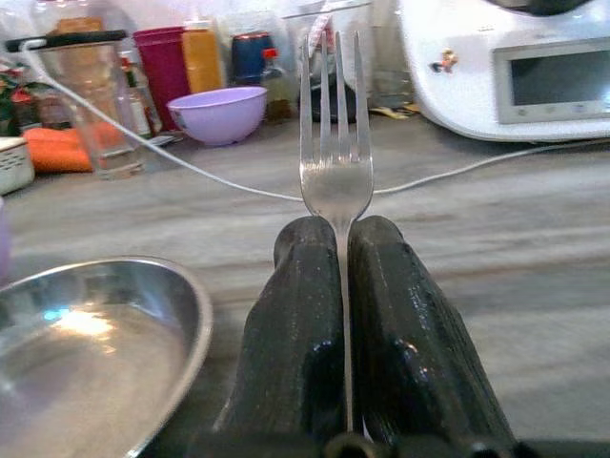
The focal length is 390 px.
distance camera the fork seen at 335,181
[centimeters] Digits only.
11.9
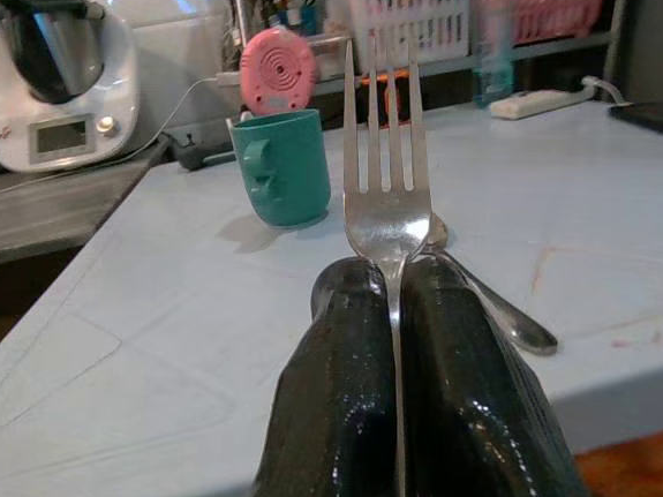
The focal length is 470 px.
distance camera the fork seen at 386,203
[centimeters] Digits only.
11.9
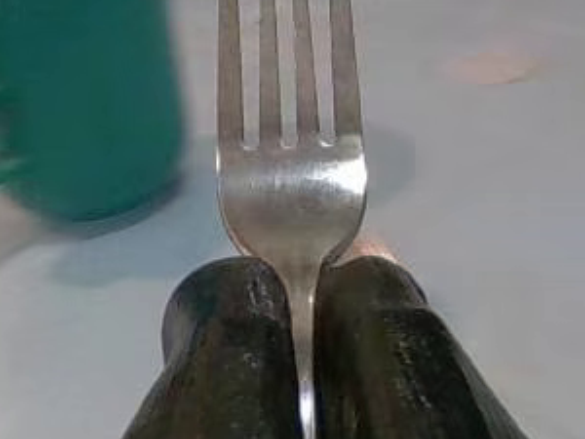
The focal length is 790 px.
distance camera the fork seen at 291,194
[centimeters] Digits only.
11.6
